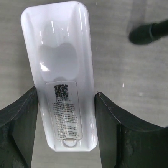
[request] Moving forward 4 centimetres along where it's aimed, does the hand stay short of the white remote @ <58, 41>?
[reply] nope
